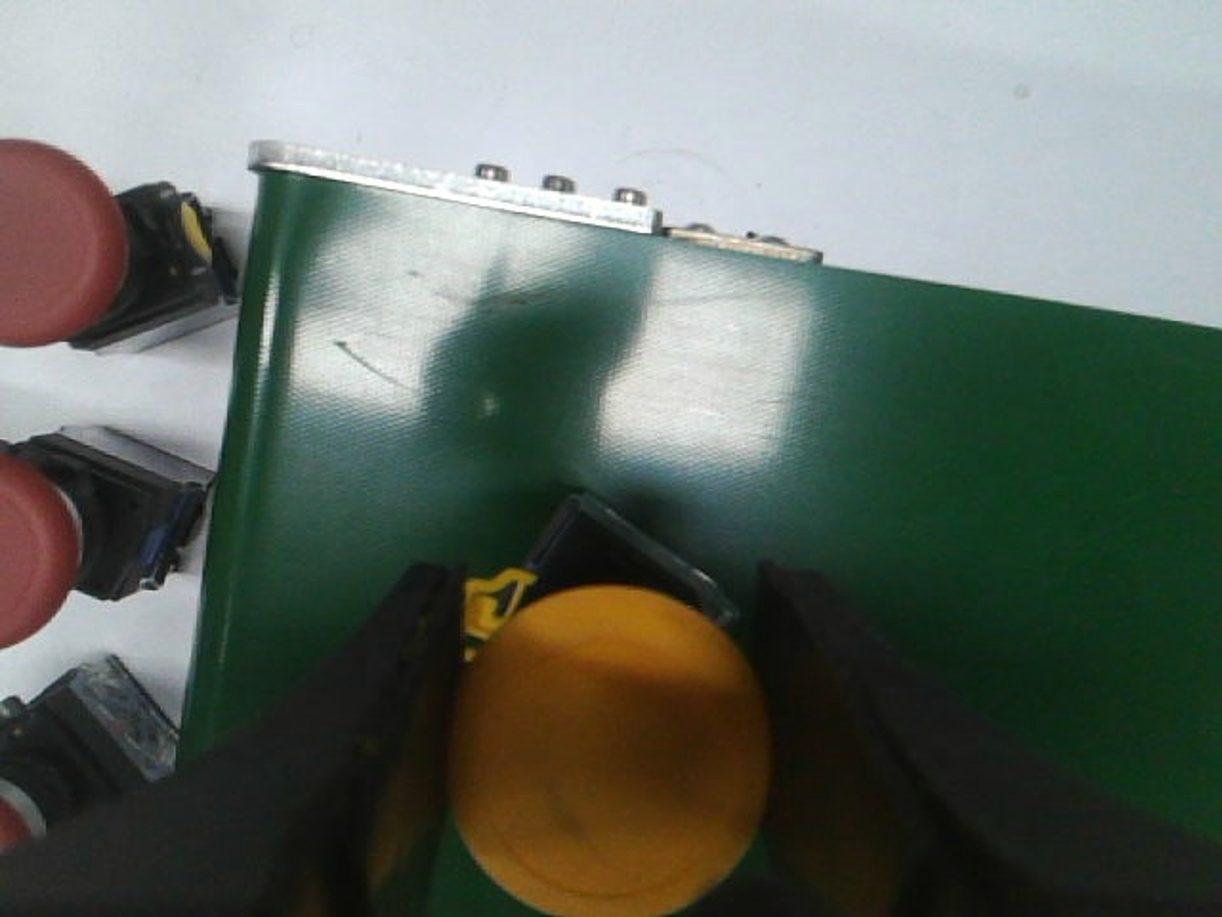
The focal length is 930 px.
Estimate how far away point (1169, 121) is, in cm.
26.1
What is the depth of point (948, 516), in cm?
19.5
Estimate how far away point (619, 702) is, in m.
0.109
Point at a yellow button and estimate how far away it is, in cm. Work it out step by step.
Location: (608, 744)
Opposite edges: (451, 751), (768, 751)
Apparent size = 768 - 451 = 317 px
Physical size ≈ 3.8 cm
Depth = focal length × physical size / apparent size = 930 × 3.8 / 317 = 11.1 cm
